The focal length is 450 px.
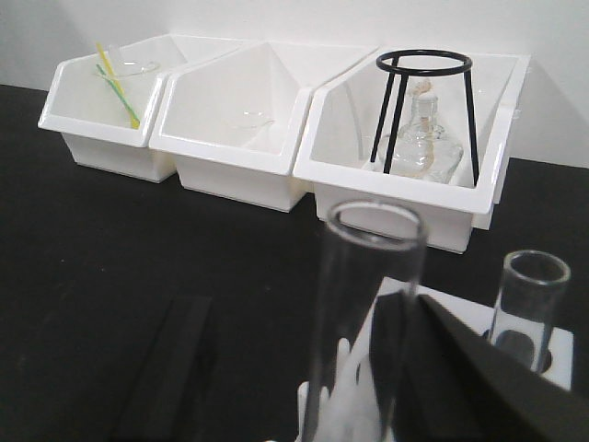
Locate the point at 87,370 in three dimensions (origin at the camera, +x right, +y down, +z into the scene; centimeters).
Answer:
(-12.8, 10.1, 28.4)

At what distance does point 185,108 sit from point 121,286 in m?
0.202

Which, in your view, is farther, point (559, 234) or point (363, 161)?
point (363, 161)

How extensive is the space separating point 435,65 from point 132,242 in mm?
328

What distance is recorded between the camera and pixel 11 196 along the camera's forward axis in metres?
0.494

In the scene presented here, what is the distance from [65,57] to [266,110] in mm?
420

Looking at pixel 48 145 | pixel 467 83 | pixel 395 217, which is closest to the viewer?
pixel 395 217

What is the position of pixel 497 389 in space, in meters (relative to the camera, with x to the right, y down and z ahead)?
(0.031, 0.028, 0.071)

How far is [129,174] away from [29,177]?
0.408 feet

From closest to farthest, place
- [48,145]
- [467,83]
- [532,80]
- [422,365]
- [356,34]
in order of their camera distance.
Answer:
[422,365] < [467,83] < [532,80] < [356,34] < [48,145]

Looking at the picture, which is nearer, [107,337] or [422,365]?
[422,365]

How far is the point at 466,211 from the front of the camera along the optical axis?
0.327m

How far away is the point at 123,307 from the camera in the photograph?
1.086 ft

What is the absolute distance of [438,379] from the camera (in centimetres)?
8.5

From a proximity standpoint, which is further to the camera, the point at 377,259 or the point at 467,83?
the point at 467,83

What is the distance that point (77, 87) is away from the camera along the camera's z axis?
0.532m

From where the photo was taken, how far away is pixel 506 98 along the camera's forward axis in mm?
355

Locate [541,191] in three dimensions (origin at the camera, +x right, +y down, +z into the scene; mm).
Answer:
(245, -16, 458)

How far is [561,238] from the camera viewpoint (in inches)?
15.25

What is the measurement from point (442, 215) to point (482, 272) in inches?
2.09

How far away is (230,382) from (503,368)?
221 mm

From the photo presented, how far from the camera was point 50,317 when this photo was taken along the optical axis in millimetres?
326

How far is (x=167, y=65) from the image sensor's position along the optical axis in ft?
2.077
